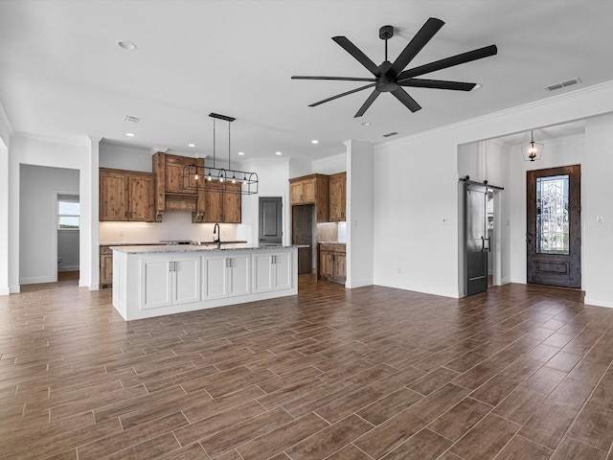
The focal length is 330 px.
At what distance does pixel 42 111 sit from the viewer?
5.23m

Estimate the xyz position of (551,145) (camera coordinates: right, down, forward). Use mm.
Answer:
(5111, -1770, 6980)

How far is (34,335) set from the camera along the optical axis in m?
3.82

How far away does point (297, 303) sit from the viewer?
5520 mm

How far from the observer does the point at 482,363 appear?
9.99 feet

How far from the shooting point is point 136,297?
176 inches

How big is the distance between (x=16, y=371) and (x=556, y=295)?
771 centimetres

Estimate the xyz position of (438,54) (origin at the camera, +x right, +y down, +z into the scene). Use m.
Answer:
(1.38, -1.84, 3.50)

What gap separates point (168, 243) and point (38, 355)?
4.59 m

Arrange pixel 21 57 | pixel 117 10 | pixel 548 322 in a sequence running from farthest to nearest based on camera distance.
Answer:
1. pixel 548 322
2. pixel 21 57
3. pixel 117 10

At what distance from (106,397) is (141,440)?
2.31 feet

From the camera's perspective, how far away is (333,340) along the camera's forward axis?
367cm

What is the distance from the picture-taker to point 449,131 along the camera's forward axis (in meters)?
5.96

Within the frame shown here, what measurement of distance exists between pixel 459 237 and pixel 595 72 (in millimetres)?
2937

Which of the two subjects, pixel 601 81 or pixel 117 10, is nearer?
pixel 117 10

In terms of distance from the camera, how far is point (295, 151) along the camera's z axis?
26.4 ft

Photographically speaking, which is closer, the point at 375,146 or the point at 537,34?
the point at 537,34

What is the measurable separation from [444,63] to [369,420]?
9.12ft

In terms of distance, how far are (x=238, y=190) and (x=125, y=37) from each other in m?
5.88

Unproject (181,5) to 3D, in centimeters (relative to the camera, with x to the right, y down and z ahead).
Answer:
(-103, -185, 275)

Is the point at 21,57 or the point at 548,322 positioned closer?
the point at 21,57

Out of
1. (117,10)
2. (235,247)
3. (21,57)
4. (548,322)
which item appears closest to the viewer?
(117,10)

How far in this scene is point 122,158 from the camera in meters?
7.62
